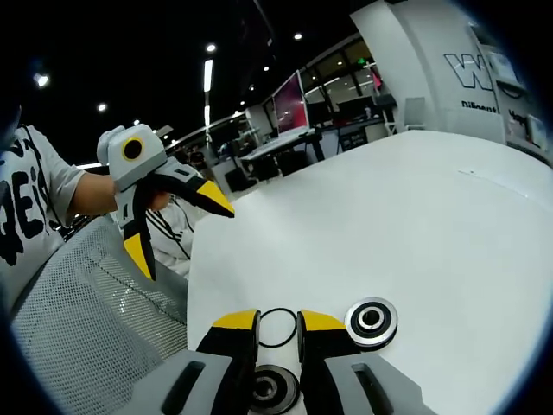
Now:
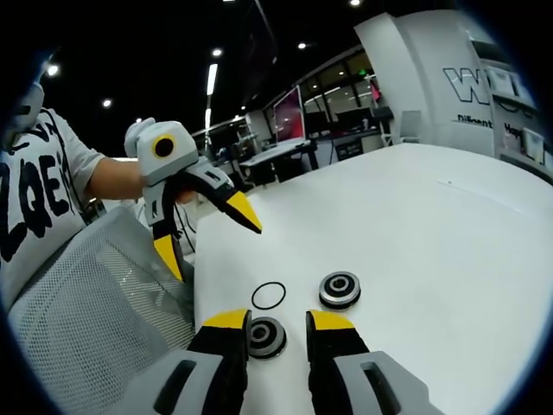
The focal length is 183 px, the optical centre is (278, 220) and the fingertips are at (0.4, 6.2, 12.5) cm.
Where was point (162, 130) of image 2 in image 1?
[130, 132]
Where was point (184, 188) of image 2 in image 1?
[157, 191]
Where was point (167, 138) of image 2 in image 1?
[135, 140]
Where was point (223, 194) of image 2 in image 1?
[192, 185]
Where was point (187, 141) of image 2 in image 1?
[154, 141]
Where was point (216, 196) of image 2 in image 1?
[186, 189]
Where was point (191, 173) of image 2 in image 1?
[161, 173]
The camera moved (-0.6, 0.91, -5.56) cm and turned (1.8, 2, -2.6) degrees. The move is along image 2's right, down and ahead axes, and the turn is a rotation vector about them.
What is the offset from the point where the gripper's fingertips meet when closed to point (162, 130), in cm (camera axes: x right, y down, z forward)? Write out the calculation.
Same point in image 1: (130, 132)
Lens distortion: too large to triangulate
Depth by eye ≈ 15.7 cm
Right of the camera ≈ -13.1 cm
Down from the camera ≈ -10.1 cm
Offset = (right, down, depth) - fingertips = (-13.1, -10.1, 15.7) - (0.4, 6.2, 12.5) = (-13.5, -16.3, 3.2) cm
Would closing now pinch that exact spot? no
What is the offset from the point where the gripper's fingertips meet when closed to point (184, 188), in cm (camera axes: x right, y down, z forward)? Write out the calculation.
Same point in image 1: (157, 191)
Lens distortion: too large to triangulate
Depth by eye ≈ 22.6 cm
Right of the camera ≈ -12.9 cm
Down from the camera ≈ -4.3 cm
Offset = (right, down, depth) - fingertips = (-12.9, -4.3, 22.6) - (0.4, 6.2, 12.5) = (-13.3, -10.5, 10.1) cm
Would closing now pinch that exact spot? no
